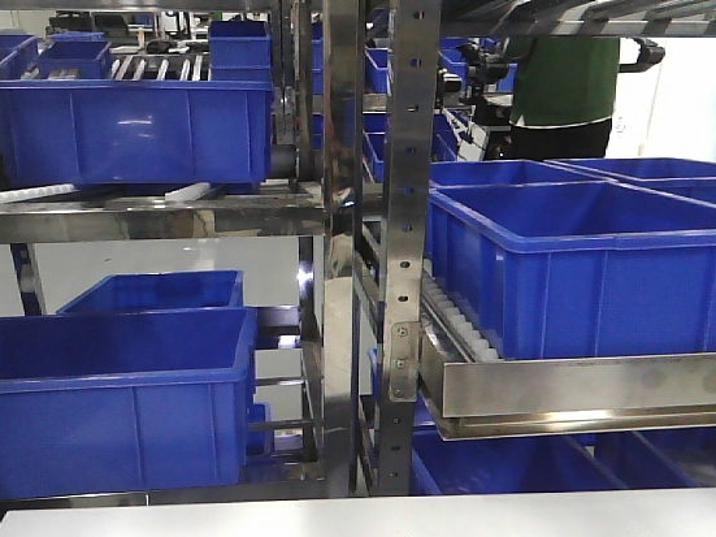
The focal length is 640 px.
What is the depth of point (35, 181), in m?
1.114
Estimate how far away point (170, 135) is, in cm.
111.4
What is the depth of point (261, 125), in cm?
113.9
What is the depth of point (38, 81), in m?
1.070
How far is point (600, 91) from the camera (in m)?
2.670
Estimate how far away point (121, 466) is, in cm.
87.6
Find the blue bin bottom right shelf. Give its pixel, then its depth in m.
(560, 462), 1.359 m
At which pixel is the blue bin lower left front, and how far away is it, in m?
(24, 405), 0.841 m
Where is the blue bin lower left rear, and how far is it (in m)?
(178, 290), 1.584 m
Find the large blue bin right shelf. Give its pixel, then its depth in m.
(539, 269), 0.738 m
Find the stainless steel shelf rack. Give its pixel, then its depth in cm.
(385, 384), 90.2 cm
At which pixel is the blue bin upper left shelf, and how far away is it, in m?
(46, 131), 1.102 m
